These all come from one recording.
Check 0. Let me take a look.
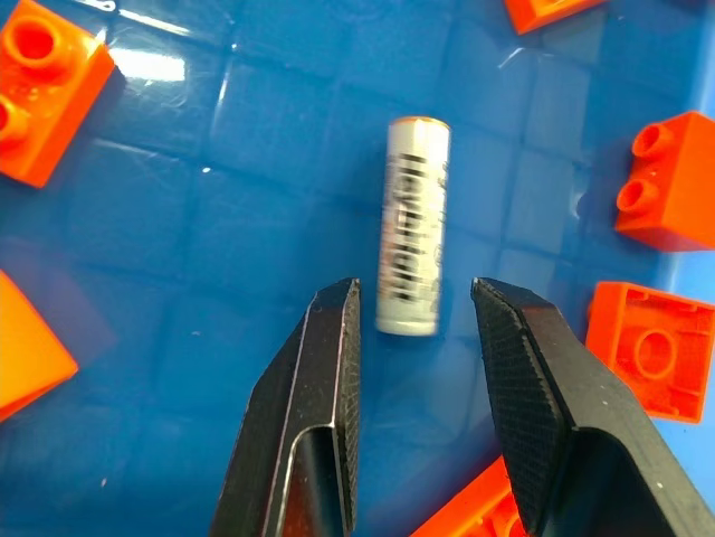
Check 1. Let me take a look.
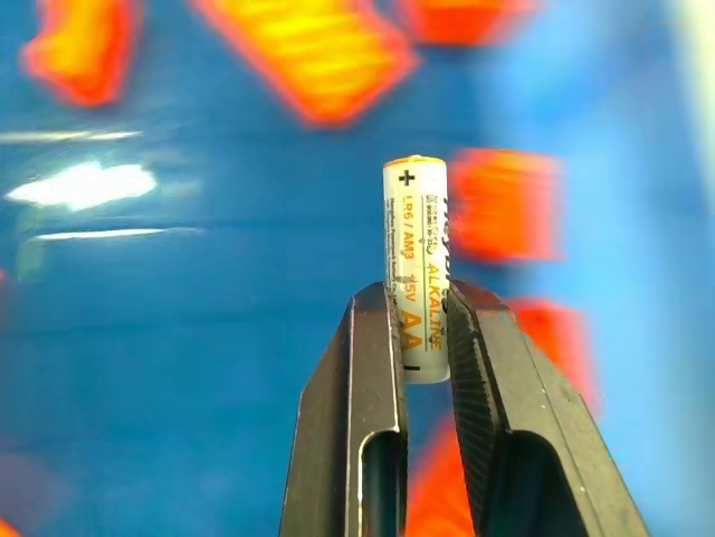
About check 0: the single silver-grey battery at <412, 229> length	0.053 meters
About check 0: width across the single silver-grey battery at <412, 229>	0.015 meters
